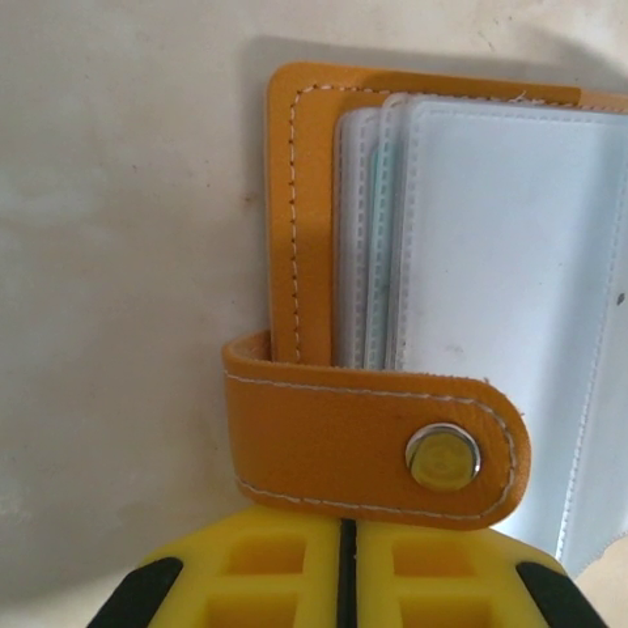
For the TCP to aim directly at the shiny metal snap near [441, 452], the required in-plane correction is 0 inches to the right and 1 inch up.
